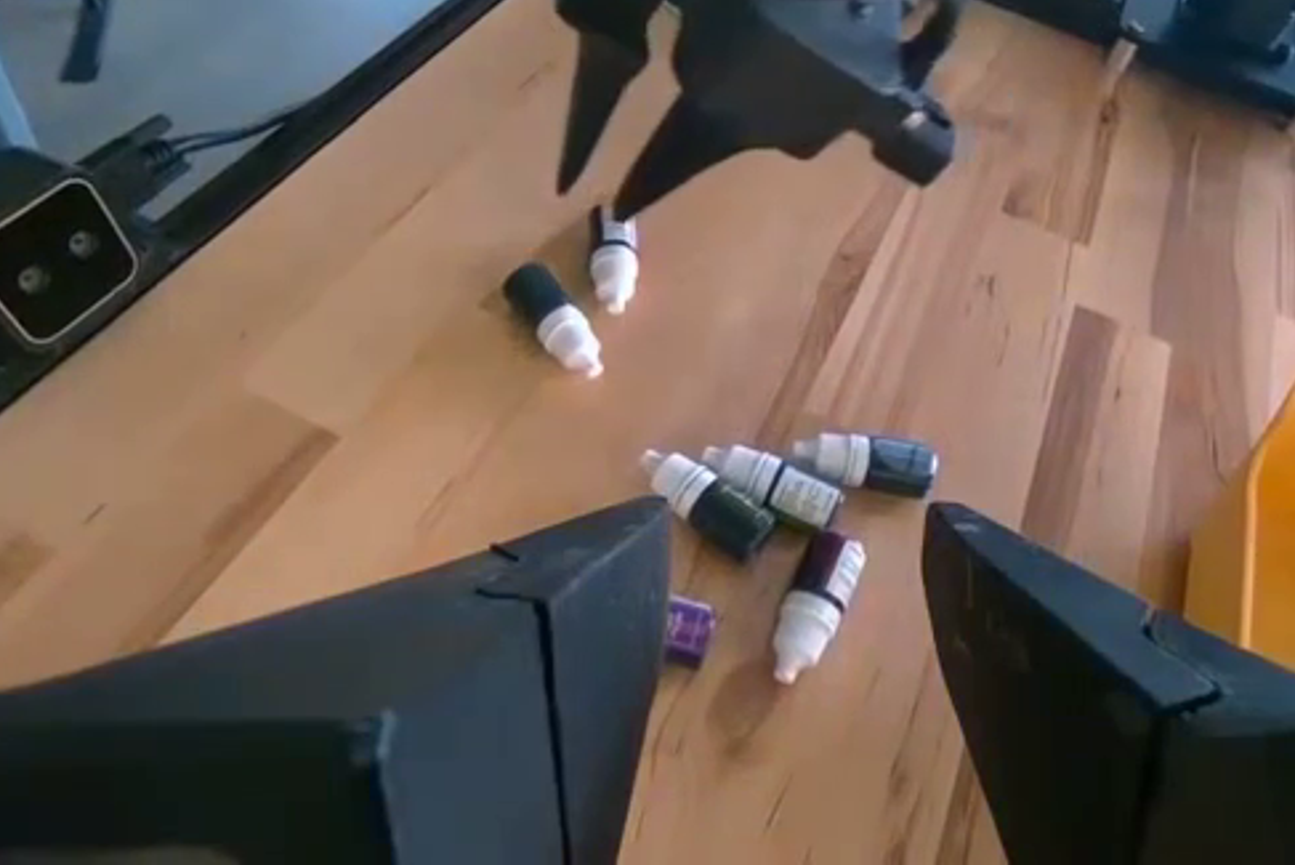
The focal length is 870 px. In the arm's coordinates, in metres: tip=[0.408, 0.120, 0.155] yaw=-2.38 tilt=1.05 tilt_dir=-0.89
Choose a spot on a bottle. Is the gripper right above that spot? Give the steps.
Bottle: pixel (830, 568)
Going straight down, the gripper lands at: (686, 830)
Error right in the image ≈ 0.040 m
Error up in the image ≈ 0.071 m
Image right, in the arm's axes = (cos(yaw), sin(yaw)) = (cos(-2.38), sin(-2.38)) = (-0.724, -0.690)
Image up, in the arm's axes = (-sin(yaw), cos(yaw)) = (0.690, -0.724)
Move = error right * image right + error up * image up = 0.040 * (-0.724, -0.690) + 0.071 * (0.690, -0.724) = (0.020, -0.079) m
Goal = tip + move = (0.408, 0.120) + (0.020, -0.079) = (0.428, 0.041) m
Length of the move = sqrt(0.020^2 + (-0.079)^2) = 0.081 m
Lined up (within 0.02 m)? 0.081 >= 0.02, so no
